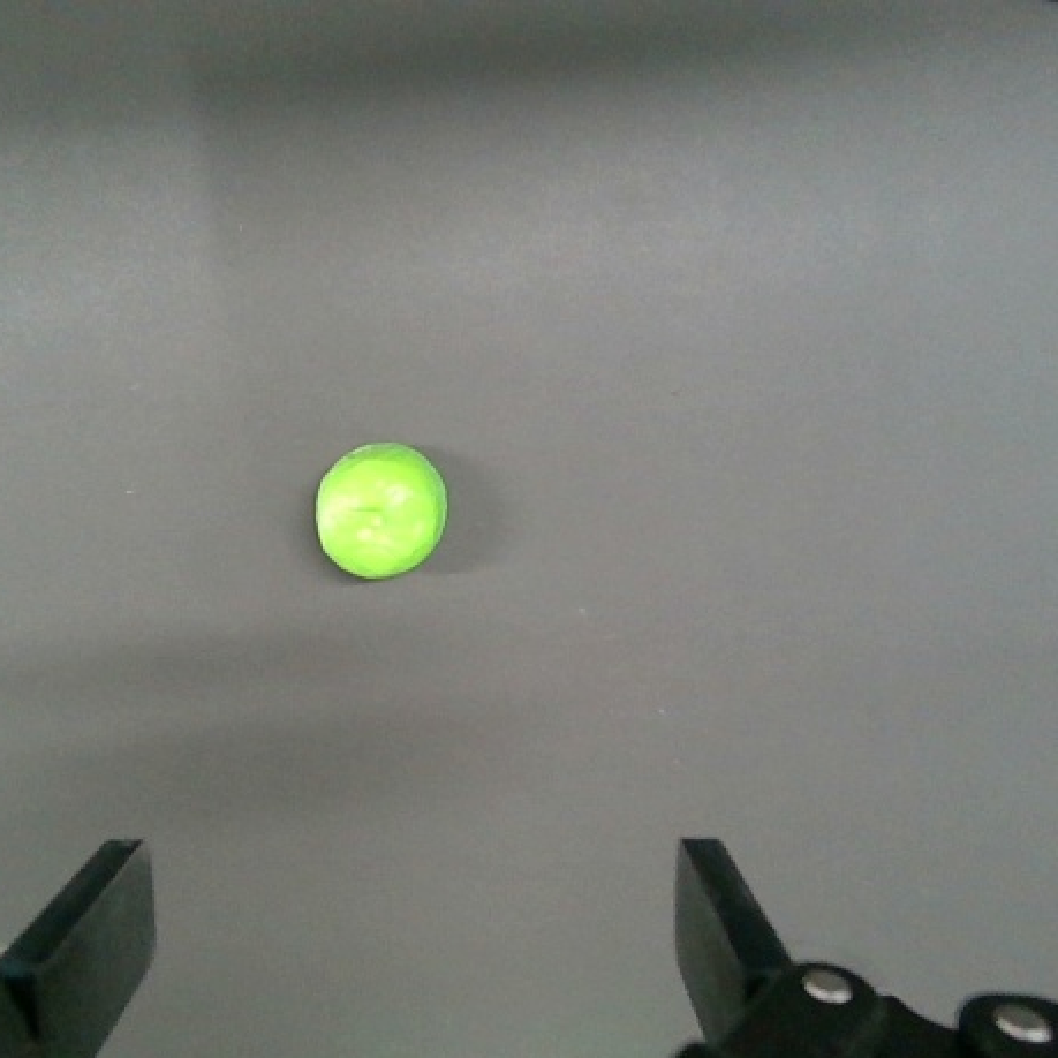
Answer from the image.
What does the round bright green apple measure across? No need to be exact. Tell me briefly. About 73 mm.
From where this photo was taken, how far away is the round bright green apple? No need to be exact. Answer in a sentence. The camera is 487 mm from the round bright green apple.
